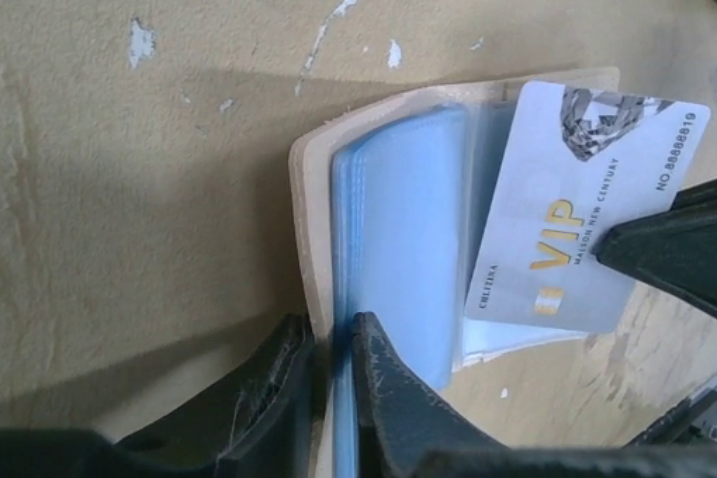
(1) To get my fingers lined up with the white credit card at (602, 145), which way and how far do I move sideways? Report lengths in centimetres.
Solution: right 7.8 cm
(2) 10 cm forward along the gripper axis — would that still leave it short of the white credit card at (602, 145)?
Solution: no
